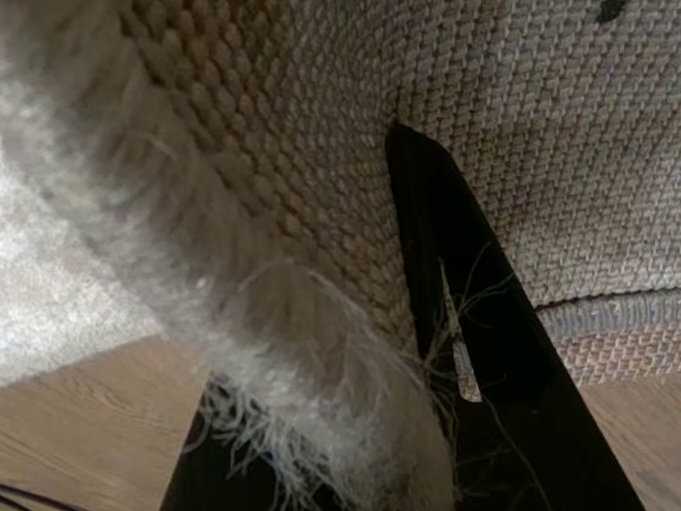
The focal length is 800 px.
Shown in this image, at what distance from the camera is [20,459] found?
0.673 metres

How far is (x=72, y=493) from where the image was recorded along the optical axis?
0.714 metres

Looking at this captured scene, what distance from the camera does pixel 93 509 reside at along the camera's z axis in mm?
742

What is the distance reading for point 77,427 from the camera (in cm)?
60.4

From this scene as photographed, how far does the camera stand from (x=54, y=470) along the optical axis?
0.683 meters

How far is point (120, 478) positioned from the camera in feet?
2.209

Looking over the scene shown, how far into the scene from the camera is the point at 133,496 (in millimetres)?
707

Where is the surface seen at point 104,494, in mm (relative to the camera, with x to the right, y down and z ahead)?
(-208, 209, 711)

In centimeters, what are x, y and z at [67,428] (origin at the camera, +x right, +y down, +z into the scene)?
(-20.8, 13.1, 61.0)

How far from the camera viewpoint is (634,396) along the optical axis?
50.7 centimetres

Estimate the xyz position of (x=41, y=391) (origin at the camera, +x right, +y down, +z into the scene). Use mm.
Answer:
(-212, 96, 566)

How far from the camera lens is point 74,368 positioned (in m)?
0.531
